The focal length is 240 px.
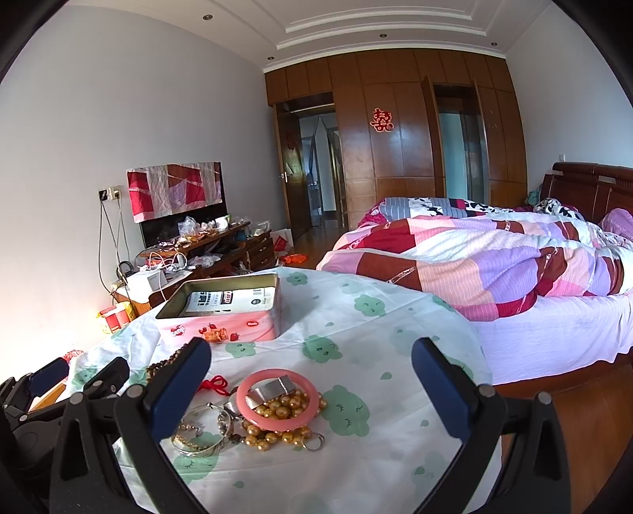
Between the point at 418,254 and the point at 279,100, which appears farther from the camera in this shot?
the point at 279,100

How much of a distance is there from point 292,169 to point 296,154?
1.149 ft

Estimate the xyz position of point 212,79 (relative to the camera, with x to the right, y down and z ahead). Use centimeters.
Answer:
(-102.3, -203.3, 183.8)

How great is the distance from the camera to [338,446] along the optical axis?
0.16 m

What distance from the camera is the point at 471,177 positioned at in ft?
9.37

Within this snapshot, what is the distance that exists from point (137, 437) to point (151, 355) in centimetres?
34.1

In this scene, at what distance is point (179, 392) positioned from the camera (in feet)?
0.24

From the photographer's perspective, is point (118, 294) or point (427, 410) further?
point (118, 294)

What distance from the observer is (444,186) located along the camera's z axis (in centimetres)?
236.2

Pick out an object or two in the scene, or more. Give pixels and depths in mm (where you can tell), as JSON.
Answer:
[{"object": "open pink tin", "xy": [222, 330], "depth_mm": 328}, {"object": "patchwork quilt", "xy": [495, 257], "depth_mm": 515}, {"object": "pink bangle", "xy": [277, 397]}, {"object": "silver bangle", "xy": [204, 431]}]

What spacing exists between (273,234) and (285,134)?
163.7cm

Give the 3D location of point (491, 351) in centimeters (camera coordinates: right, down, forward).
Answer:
(40.4, 18.0, 40.0)

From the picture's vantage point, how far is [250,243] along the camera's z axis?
1.98 meters

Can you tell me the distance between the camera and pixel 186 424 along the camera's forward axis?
0.628ft

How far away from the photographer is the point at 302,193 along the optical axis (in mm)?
3808

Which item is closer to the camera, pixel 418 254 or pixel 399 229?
pixel 418 254

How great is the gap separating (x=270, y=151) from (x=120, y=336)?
3.20m

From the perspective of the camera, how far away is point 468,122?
8.122 ft
